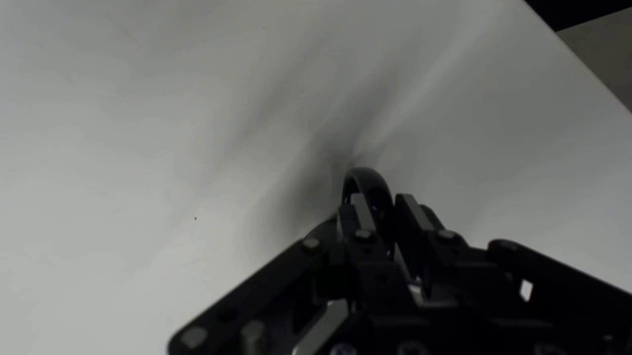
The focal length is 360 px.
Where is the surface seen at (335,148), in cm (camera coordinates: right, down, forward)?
(1.3, -2.0, 24.2)

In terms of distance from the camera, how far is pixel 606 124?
24.6cm

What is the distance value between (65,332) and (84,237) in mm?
73

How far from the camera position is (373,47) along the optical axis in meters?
0.231

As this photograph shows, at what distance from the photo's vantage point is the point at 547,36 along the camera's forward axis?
0.234m

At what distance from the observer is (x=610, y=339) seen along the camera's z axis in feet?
0.312

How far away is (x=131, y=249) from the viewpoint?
0.248 meters

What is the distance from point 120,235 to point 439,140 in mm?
225

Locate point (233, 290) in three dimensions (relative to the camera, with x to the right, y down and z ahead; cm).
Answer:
(-2.2, 3.0, 9.8)

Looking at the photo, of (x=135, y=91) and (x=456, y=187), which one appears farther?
(x=456, y=187)

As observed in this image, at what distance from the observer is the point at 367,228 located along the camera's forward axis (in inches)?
5.42

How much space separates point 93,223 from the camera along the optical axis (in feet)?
0.799

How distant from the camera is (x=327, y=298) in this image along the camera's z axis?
0.400 feet

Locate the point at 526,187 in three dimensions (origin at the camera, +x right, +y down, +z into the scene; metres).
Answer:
(0.146, 0.006, 0.252)

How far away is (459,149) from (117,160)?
227 millimetres

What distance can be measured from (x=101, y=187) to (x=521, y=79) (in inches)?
11.25

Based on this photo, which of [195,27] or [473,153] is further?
[473,153]

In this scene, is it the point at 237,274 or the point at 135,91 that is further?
the point at 237,274

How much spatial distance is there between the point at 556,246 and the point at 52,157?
1.148 feet

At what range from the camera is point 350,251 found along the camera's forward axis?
12.0 cm
